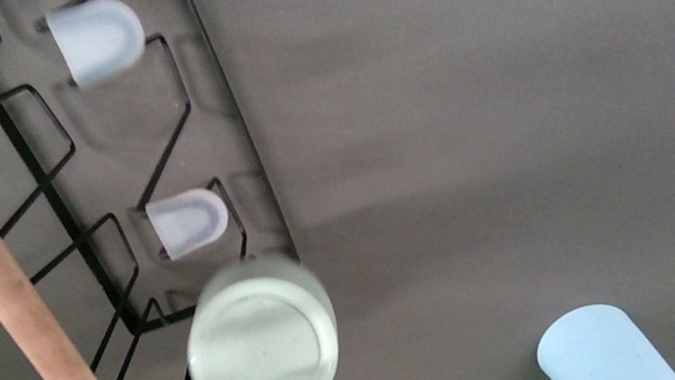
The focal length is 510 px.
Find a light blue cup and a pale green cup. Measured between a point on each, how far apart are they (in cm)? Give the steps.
Light blue cup: at (615, 376), depth ≈ 33.4 cm
Pale green cup: at (262, 342), depth ≈ 18.7 cm
Difference in the image plane ≈ 23.7 cm
Depth difference = 33.4 − 18.7 = 14.7 cm
Distance = √(difference in the image plane² + depth difference²) = √(23.7² + 14.7²) = 27.9 cm
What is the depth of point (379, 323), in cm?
38.0
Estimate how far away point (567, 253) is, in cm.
36.2
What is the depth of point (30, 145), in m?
0.306
